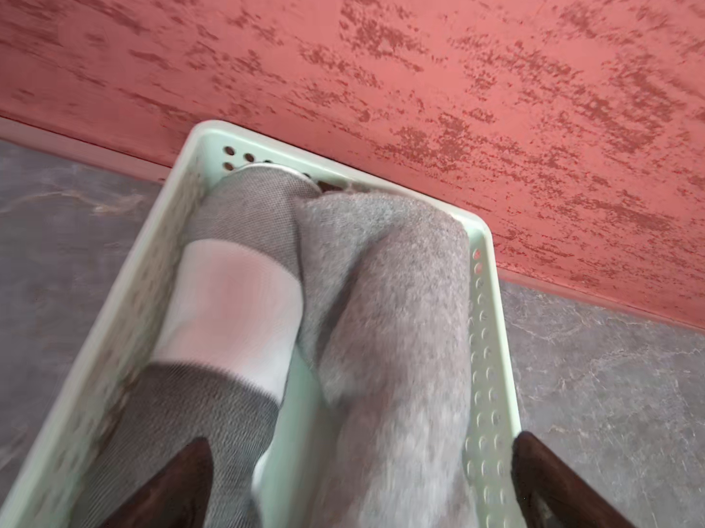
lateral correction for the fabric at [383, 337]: right
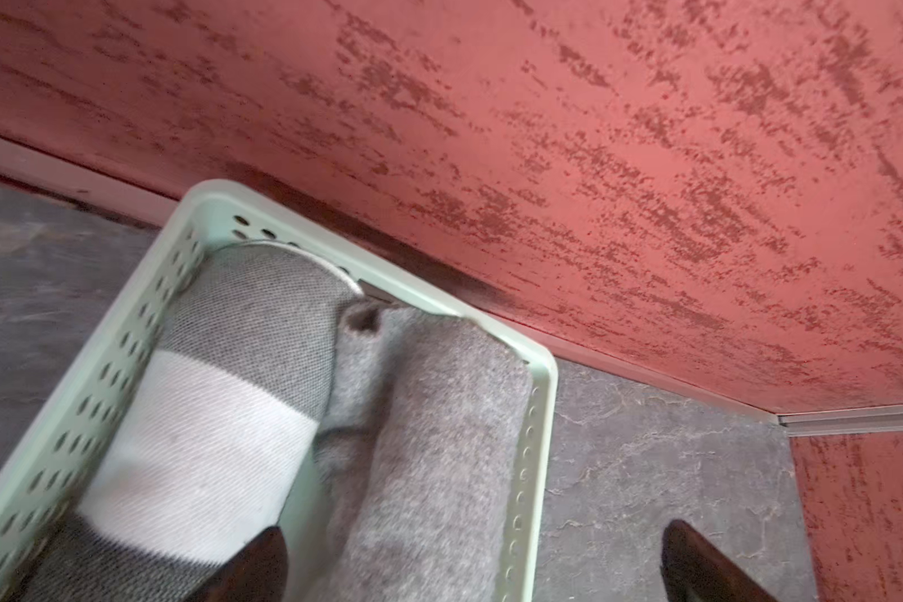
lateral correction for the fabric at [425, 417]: left
